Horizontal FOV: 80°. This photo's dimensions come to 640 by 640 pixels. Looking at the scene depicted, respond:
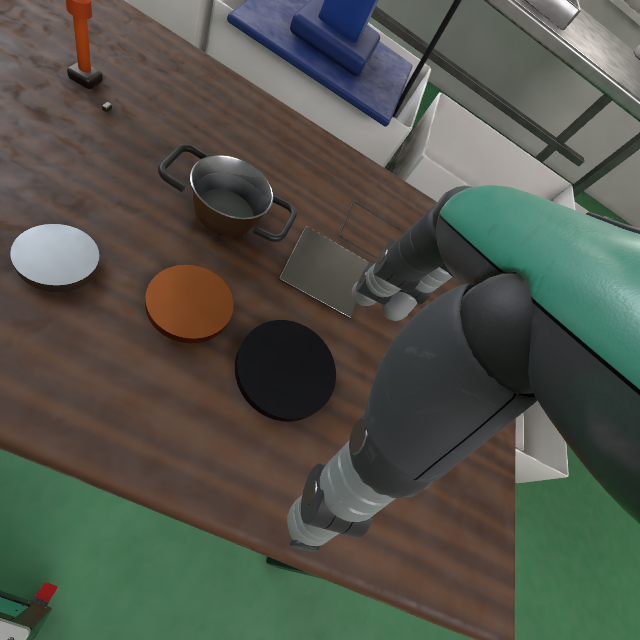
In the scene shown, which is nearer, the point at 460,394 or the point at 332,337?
the point at 460,394

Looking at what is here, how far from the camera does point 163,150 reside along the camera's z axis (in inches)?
22.06

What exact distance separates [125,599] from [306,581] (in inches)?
18.88

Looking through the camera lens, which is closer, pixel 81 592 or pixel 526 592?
pixel 81 592

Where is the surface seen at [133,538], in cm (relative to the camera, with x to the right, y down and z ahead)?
(-48.7, 57.1, 100.2)

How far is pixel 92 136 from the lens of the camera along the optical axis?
1.708 feet

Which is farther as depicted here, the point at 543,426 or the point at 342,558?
the point at 543,426

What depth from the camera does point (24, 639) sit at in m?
0.643

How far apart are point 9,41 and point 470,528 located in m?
0.906

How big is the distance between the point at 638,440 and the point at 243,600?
1253 millimetres

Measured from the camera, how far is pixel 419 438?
0.105 meters

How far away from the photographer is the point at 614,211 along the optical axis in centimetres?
338.0

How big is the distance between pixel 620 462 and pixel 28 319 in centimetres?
47.6

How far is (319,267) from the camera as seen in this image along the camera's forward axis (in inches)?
22.65

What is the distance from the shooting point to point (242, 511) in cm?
39.1

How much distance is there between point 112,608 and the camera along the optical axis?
0.925 metres

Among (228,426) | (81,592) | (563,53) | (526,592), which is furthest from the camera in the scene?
(563,53)

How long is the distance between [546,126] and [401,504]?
3538mm

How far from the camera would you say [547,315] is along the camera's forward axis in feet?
0.259

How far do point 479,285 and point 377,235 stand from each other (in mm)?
593

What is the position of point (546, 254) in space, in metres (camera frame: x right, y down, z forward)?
(0.051, -0.015, 0.087)

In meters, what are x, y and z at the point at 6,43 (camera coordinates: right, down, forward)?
(-0.435, -0.383, 0.532)

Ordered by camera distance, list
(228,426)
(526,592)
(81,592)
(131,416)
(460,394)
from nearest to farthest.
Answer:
(460,394) → (131,416) → (228,426) → (81,592) → (526,592)
